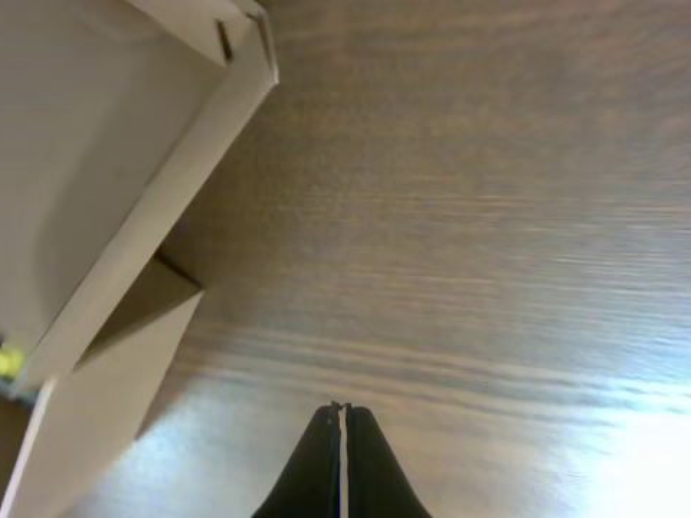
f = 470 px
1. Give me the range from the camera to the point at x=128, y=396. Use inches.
9.7
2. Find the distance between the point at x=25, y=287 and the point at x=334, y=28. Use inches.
6.2
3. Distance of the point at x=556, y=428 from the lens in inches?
8.6
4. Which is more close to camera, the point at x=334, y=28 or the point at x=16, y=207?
point at x=16, y=207
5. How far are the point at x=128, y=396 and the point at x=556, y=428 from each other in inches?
8.5
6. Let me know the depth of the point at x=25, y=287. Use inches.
6.3
